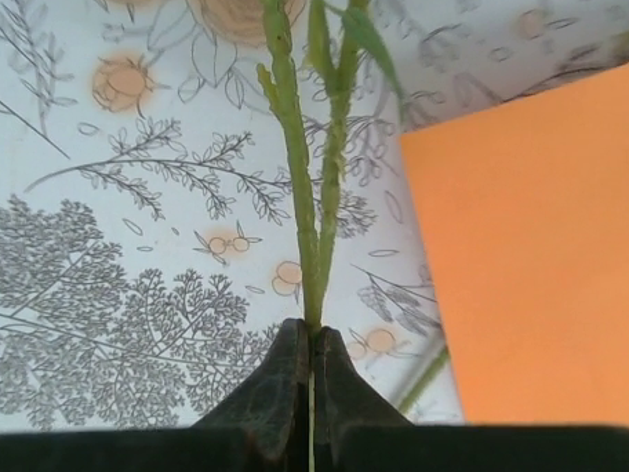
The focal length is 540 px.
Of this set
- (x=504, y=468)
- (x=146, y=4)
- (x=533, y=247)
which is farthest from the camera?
(x=533, y=247)

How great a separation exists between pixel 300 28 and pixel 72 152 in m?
0.094

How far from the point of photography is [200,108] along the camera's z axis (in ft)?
0.643

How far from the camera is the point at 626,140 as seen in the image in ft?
0.640

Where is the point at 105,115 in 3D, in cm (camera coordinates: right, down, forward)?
(-7.6, -4.3, 19.6)

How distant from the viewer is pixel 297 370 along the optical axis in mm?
105

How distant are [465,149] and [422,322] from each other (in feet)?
0.236

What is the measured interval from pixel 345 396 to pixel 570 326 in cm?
16.1

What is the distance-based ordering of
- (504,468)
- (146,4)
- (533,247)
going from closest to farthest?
(504,468)
(146,4)
(533,247)

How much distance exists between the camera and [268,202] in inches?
8.12

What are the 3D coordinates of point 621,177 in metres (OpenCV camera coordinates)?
(0.112, -0.021, 0.199)

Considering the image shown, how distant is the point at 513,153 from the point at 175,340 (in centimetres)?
15.1

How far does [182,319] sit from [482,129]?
0.137 metres

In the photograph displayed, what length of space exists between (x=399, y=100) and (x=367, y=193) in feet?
0.116

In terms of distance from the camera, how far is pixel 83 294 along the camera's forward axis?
0.217 metres

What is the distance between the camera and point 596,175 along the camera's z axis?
0.199m

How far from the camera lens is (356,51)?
0.614ft

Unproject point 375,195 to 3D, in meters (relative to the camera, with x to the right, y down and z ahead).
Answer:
(0.023, -0.015, 0.206)

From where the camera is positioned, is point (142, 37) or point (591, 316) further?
point (591, 316)

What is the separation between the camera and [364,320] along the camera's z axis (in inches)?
8.72

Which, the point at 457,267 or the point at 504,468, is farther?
the point at 457,267

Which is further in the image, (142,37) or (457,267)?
(457,267)

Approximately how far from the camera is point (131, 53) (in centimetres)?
19.0
